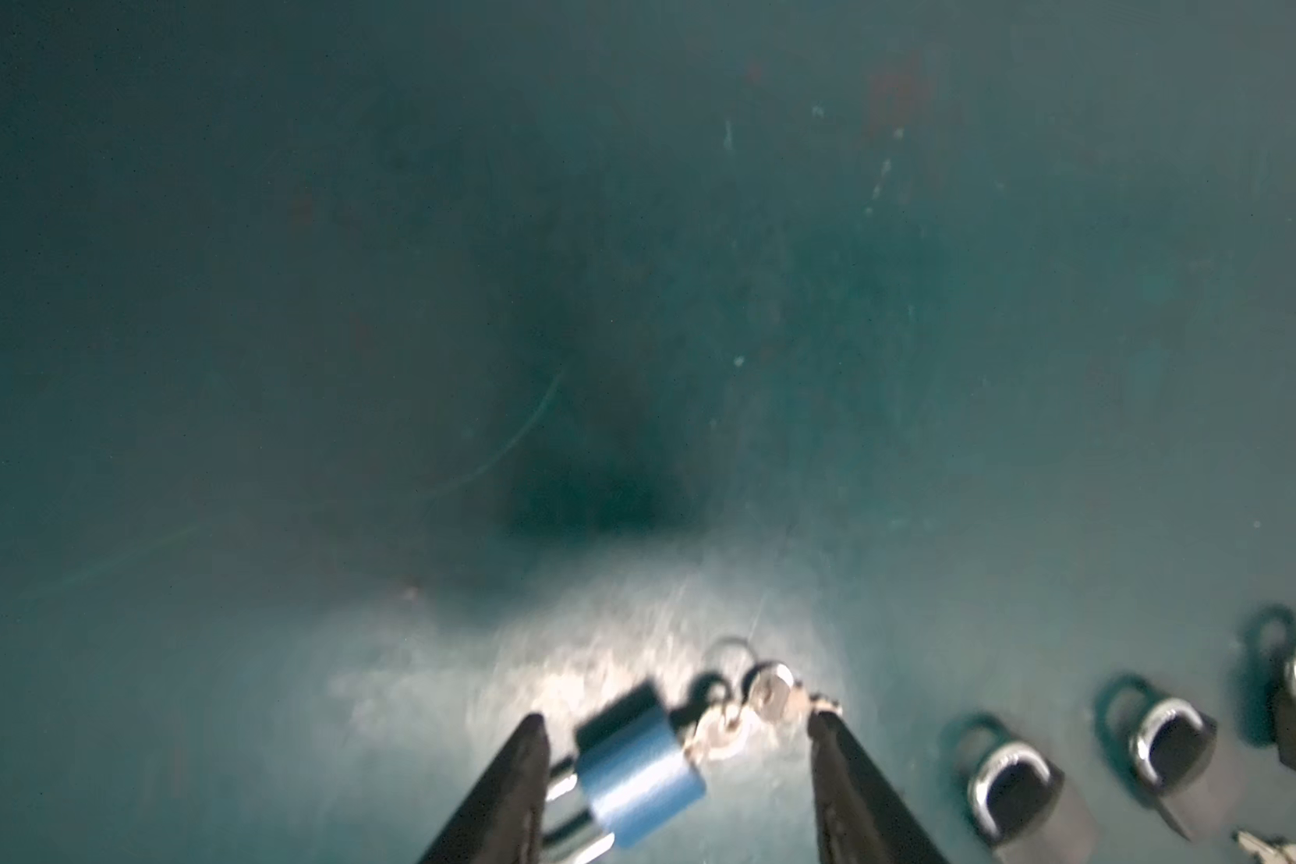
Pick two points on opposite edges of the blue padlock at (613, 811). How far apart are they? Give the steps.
True size ~ 2.5 cm
Endpoints: (576, 759), (636, 843)
Size in pixels = sqrt((636 - 576)**2 + (843 - 759)**2) = 103 px
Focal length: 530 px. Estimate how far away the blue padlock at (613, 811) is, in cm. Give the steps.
Distance = focal length * true size / size in pixels = 530 * 2.5 / 103 = 12.9 cm
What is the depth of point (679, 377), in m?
0.124
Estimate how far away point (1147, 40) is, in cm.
13.8
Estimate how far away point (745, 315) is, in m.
0.125
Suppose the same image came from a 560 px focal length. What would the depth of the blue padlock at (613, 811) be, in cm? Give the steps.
Distance = focal length * true size / size in pixels = 560 * 2.5 / 103 = 13.6 cm
